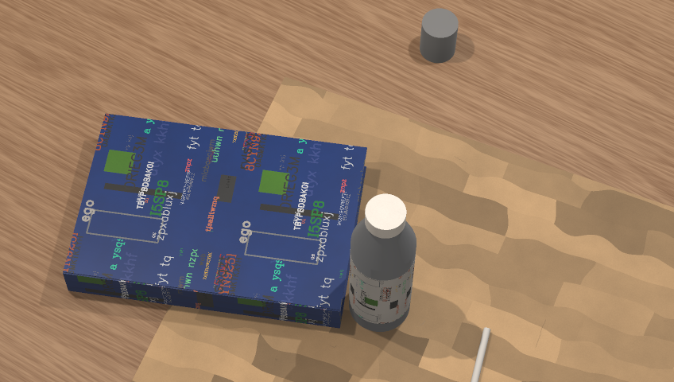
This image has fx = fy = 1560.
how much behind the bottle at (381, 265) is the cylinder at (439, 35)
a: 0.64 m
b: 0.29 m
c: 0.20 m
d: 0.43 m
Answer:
c
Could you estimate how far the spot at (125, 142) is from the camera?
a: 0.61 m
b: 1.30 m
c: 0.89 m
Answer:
b
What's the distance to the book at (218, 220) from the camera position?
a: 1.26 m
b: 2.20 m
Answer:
a
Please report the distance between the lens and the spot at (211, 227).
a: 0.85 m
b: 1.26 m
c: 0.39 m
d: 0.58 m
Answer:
b
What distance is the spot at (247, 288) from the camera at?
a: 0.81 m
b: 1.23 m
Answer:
b
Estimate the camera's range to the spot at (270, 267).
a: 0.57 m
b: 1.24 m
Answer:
b
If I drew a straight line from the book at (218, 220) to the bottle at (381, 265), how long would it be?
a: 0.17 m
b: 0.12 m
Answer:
a
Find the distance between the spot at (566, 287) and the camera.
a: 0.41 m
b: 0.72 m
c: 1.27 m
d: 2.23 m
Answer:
c
